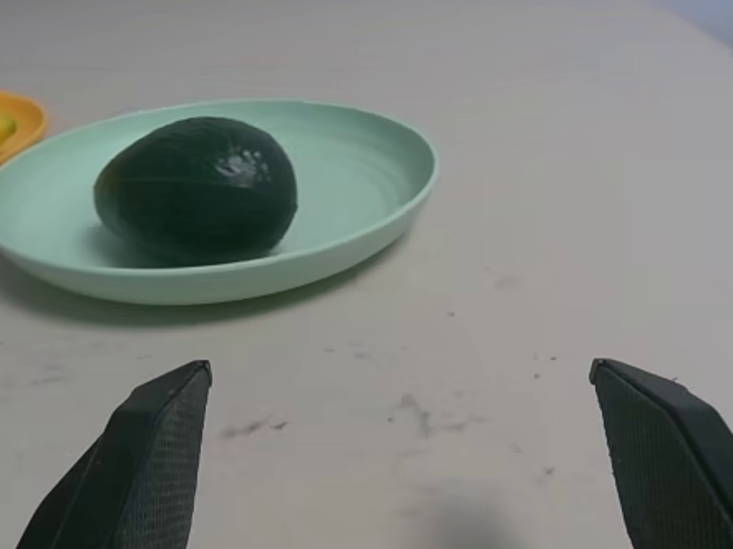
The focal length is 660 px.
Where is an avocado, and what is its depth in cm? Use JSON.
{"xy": [194, 188], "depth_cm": 21.2}
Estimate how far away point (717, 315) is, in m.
0.218
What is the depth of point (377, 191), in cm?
28.4
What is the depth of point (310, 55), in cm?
49.8
